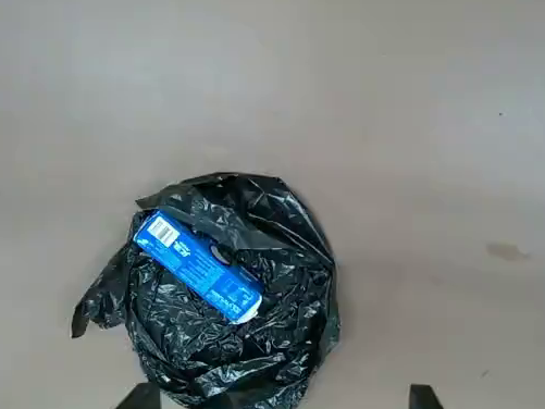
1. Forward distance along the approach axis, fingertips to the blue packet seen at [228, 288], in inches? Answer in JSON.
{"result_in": 15.9}
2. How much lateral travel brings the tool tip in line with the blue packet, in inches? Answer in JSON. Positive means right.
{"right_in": -4.2}
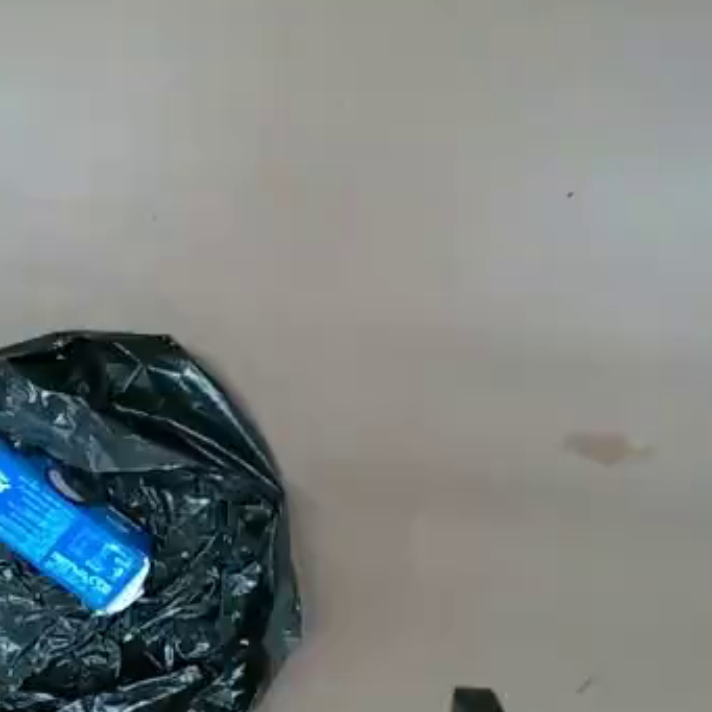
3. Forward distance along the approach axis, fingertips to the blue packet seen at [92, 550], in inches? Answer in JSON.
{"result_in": 16.1}
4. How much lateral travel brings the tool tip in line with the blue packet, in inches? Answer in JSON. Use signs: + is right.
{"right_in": -4.6}
